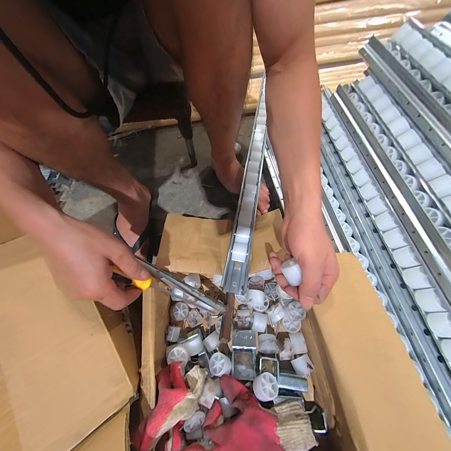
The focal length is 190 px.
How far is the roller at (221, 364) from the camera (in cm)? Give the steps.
Edges: (219, 352), (219, 377)
True size ≈ 4.7 cm
Size in pixels = 377 − 352 = 25 px
Distance = focal length × true size / size in pixels = 190 × 4.7 / 25 = 35.7 cm
